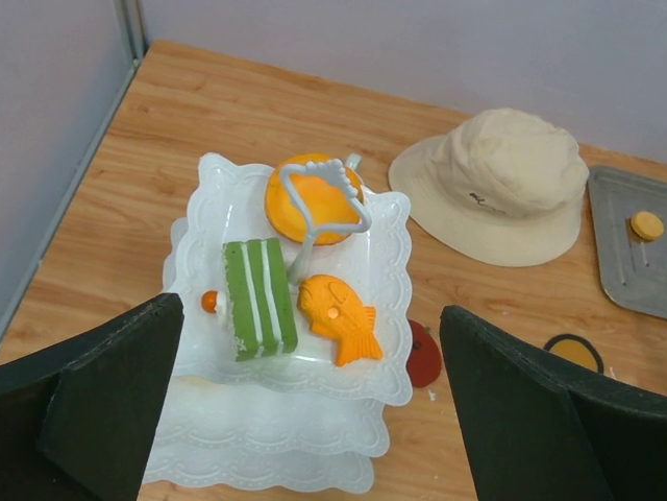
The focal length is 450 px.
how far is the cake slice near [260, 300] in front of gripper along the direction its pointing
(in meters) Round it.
I'd say 0.06 meters.
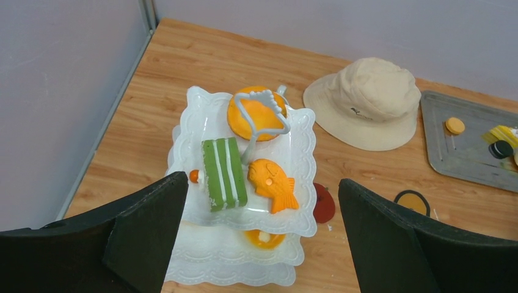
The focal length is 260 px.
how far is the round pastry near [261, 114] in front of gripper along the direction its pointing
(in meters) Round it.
I'd say 0.12 meters.
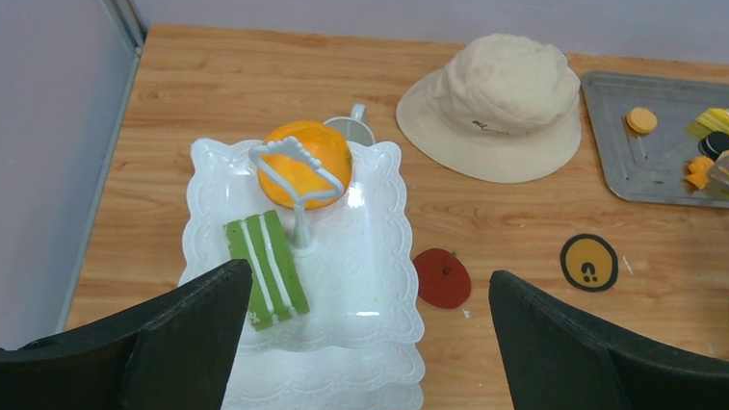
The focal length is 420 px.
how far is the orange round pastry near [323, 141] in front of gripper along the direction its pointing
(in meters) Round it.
I'd say 0.13 meters.
